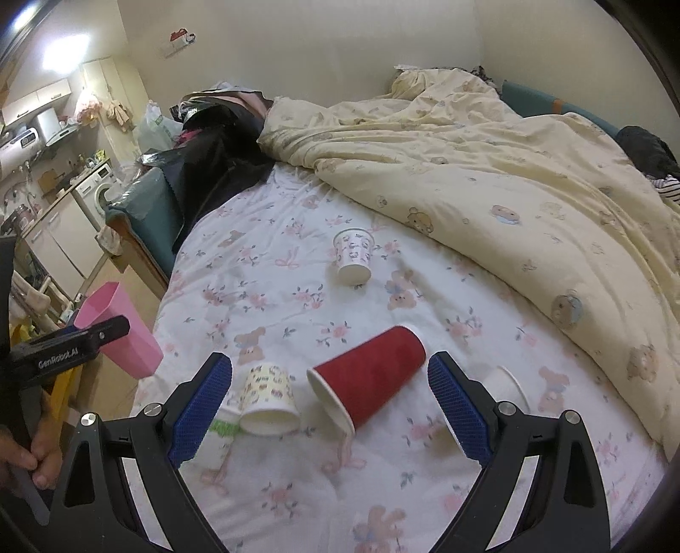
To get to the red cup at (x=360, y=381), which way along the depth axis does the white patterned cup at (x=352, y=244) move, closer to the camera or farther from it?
closer
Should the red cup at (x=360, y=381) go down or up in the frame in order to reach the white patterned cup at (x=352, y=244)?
up
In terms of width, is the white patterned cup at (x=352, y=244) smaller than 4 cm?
no
